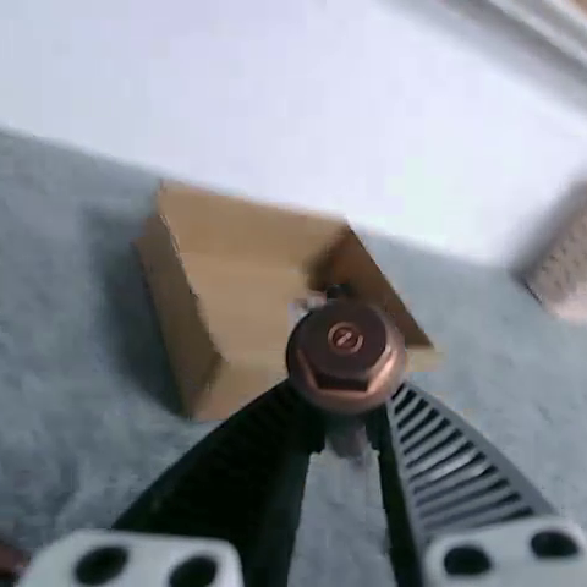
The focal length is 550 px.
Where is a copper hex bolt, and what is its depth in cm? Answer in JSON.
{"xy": [345, 349], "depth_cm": 10.2}
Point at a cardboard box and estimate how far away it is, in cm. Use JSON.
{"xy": [231, 263], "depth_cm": 41.2}
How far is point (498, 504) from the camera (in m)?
0.08
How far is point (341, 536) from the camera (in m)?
0.27
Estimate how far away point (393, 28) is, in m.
0.45
